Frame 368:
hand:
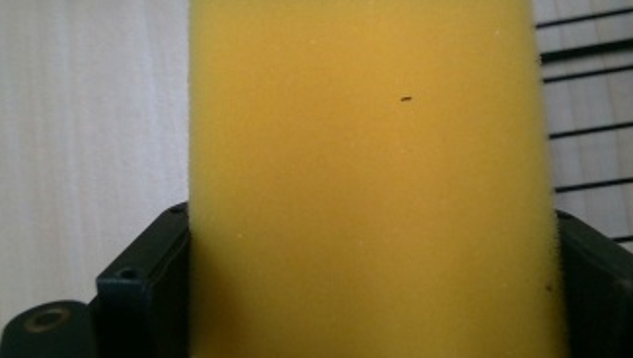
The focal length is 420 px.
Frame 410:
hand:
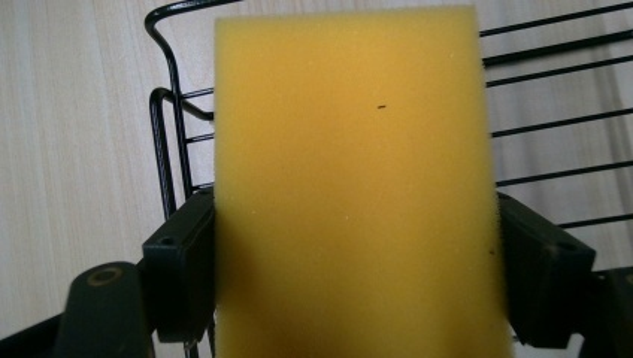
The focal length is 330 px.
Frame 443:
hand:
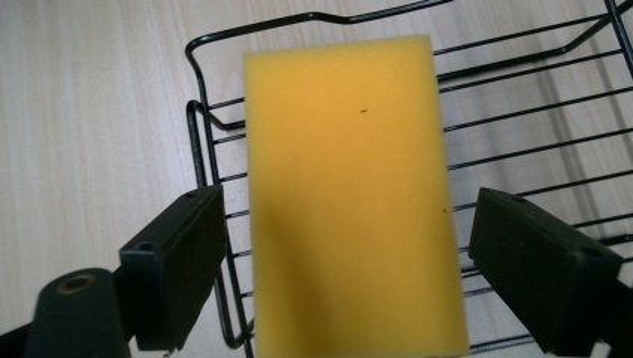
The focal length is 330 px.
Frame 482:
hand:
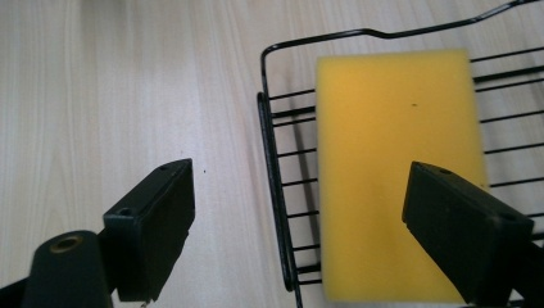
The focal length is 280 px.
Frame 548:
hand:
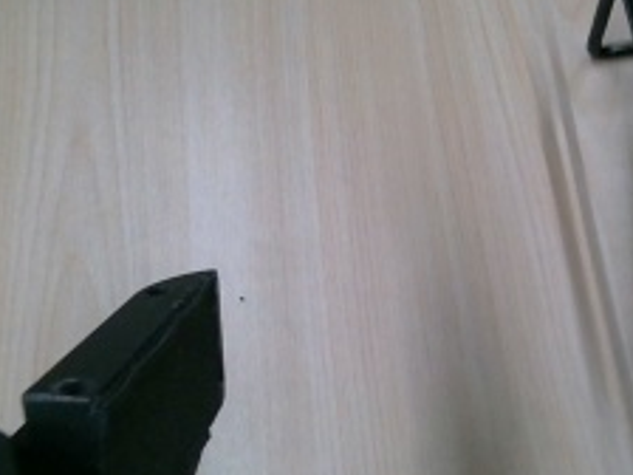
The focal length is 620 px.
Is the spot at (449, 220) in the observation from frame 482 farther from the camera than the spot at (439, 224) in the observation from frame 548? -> No.
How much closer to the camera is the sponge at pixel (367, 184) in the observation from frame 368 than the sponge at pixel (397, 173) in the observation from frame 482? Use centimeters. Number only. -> 5.3
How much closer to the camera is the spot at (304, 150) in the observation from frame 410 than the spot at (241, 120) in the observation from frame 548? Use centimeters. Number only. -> 13.8
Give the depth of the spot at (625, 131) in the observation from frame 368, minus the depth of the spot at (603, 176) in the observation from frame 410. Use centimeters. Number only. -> 2.2
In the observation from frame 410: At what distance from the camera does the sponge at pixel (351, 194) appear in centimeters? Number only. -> 6.8
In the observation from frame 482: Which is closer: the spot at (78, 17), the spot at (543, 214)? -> spot at (543, 214)
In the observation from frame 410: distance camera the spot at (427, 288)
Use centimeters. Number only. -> 6.6
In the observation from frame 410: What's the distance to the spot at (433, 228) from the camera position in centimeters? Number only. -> 6.7
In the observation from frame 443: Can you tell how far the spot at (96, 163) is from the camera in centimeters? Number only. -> 19.1
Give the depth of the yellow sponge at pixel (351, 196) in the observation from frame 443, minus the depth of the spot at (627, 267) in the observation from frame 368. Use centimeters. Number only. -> 5.0
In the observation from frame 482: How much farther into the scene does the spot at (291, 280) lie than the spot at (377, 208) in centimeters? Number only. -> 2.2
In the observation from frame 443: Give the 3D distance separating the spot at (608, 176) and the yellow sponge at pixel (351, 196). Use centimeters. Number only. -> 15.0
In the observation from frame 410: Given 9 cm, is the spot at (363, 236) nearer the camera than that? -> Yes.
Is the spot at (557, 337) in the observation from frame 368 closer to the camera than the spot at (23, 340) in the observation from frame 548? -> Yes.
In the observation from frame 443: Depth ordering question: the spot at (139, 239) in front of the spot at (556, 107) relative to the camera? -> Yes.
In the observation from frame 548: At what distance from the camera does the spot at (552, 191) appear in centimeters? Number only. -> 17.8
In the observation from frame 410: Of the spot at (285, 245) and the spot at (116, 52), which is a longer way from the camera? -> spot at (116, 52)
